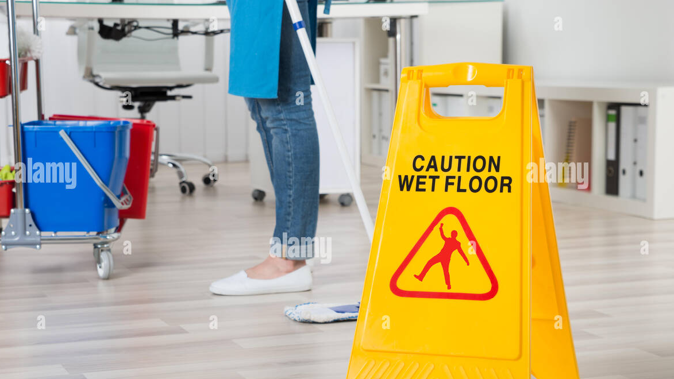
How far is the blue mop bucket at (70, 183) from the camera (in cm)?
220.3
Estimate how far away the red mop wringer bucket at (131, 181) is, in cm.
243.6
